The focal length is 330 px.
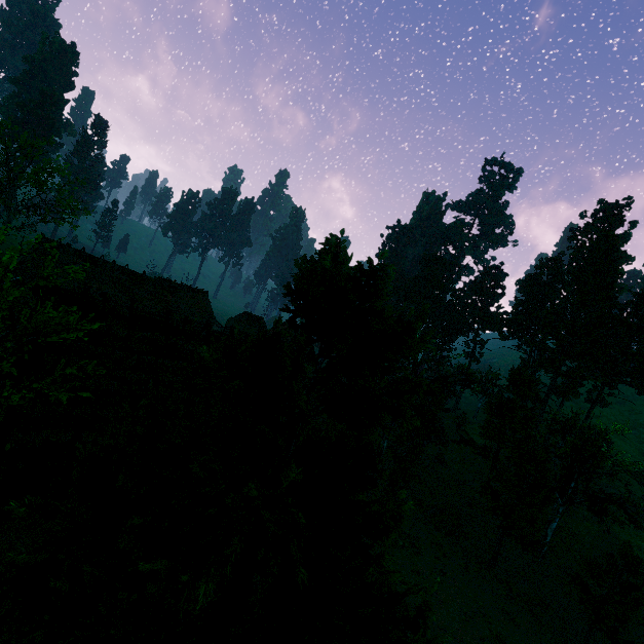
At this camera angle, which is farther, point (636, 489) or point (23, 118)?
point (23, 118)

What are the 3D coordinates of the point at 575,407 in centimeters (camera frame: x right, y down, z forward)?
(5154, 1725, 6713)

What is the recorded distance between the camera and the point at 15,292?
327 inches

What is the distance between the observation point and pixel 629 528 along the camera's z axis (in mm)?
29634

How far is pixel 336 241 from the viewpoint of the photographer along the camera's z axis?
492 cm

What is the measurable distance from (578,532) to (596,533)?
1.40 meters

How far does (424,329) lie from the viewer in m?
64.7

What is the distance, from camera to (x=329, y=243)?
15.2 ft

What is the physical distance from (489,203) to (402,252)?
80.9ft

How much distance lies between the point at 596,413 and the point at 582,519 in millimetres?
45517

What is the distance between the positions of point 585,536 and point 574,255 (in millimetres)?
45904

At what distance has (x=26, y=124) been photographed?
226 feet

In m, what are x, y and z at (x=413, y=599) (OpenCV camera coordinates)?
(4.55, 13.79, 16.39)

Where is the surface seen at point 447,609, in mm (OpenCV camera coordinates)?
(6307, 14449, 16570)

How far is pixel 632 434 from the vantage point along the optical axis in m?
57.6

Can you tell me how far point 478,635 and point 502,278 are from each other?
6217 cm

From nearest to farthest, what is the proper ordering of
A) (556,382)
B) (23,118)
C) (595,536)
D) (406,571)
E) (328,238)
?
(328,238)
(406,571)
(595,536)
(556,382)
(23,118)

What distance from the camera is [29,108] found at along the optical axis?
2704 inches

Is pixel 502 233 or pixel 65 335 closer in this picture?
pixel 65 335

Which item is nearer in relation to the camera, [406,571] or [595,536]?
[406,571]

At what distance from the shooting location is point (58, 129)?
71220 millimetres

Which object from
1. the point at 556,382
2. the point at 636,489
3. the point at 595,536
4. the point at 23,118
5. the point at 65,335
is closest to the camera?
the point at 65,335

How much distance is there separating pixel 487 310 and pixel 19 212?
228ft
